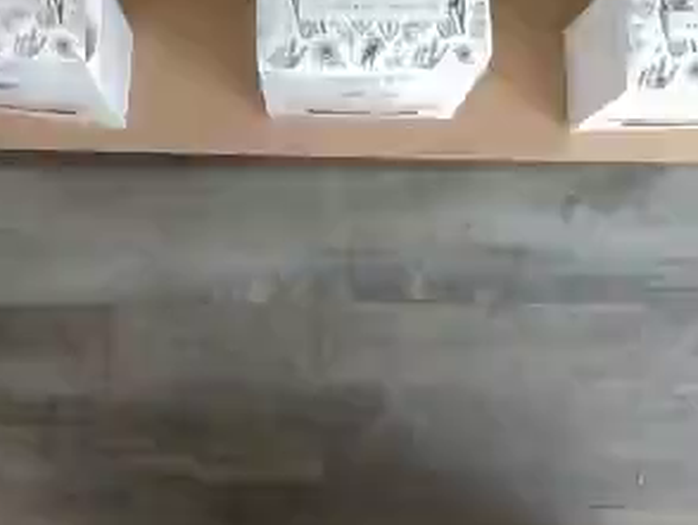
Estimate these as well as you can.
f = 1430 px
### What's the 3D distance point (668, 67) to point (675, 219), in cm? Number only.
26.6

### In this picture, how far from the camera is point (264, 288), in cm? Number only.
101.2

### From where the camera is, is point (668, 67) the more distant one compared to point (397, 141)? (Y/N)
N.

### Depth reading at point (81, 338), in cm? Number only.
100.6

